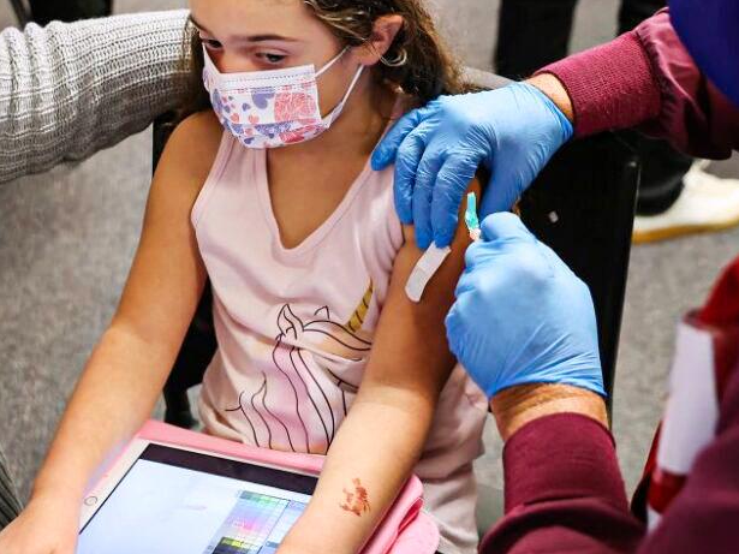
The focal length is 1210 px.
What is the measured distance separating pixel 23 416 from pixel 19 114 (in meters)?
1.03

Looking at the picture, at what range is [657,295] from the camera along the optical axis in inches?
98.0

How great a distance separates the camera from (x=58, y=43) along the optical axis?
141 centimetres

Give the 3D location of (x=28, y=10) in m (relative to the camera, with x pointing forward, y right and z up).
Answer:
(2.70, -0.77, 0.61)

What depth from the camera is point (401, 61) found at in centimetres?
129

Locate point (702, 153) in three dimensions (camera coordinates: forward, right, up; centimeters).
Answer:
(121, 33, 12)

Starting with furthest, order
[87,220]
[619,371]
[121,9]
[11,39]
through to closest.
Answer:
[121,9] > [87,220] > [619,371] > [11,39]

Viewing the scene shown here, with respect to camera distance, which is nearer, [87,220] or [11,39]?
[11,39]

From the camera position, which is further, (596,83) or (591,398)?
(596,83)

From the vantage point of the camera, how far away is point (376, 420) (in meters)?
1.22

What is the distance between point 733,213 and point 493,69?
0.75 meters

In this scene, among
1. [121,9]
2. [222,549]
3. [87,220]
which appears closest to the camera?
[222,549]

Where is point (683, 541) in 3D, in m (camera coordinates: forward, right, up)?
(0.64, 0.16, -0.14)

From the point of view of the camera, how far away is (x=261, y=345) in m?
1.35

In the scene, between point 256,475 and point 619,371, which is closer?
point 256,475

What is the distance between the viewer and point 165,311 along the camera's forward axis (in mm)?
1369

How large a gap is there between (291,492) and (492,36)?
7.76ft

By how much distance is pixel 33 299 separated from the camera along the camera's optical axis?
257cm

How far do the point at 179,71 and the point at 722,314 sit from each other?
85cm

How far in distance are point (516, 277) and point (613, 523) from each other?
272 mm

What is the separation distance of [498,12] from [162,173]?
217cm

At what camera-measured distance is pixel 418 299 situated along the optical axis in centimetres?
122

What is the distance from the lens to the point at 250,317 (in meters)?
1.34
